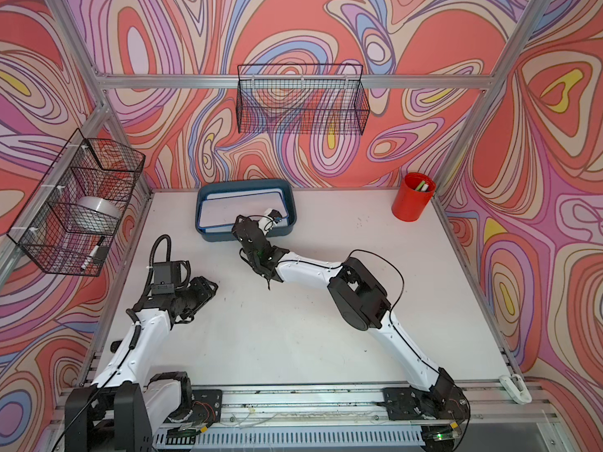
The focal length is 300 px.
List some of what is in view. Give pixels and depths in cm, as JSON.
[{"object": "silver tape roll", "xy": [105, 213], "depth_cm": 71.0}, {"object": "left wire basket", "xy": [71, 216], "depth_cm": 71.6}]
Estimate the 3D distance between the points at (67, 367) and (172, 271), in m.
0.423
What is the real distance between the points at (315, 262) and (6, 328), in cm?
66.1
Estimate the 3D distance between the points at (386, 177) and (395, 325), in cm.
74.3
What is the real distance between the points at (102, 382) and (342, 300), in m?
0.415
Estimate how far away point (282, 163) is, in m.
1.175
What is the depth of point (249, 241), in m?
0.756
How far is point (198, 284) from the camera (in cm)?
77.9
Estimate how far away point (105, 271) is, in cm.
98.4
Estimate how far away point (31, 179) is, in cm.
68.3
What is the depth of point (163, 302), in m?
0.608
